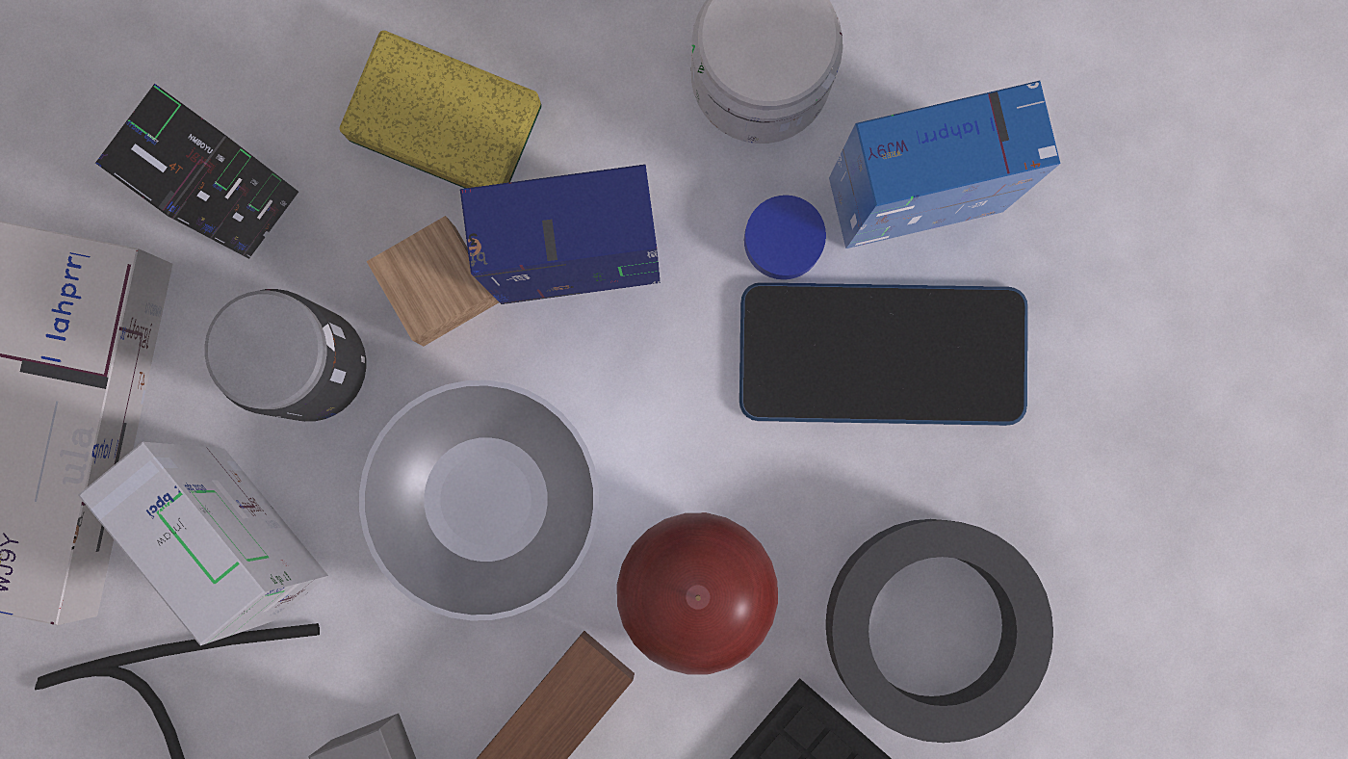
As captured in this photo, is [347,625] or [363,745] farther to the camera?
[347,625]

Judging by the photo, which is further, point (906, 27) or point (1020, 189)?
point (906, 27)

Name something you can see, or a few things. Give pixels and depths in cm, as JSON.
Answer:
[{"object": "jar", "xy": [284, 356], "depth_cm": 96.6}]

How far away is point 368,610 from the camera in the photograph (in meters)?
1.085

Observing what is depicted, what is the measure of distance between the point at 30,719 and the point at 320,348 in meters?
0.288

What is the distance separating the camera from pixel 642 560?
40.27 inches

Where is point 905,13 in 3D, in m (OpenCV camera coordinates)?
(0.126, -0.199, 1.101)

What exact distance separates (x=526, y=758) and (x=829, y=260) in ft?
1.015

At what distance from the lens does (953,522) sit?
3.409 ft

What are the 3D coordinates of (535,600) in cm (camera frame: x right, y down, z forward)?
(-7.1, 11.4, 104.5)

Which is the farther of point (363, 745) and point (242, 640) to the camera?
point (242, 640)

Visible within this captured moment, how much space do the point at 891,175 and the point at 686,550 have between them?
220 millimetres

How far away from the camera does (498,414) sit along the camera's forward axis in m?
1.076

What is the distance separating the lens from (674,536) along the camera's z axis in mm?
1022

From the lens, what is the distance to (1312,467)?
108.8 cm

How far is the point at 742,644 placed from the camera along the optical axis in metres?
1.021

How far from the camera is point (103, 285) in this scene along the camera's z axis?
102.3cm

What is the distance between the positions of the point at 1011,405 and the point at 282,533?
39.2 cm
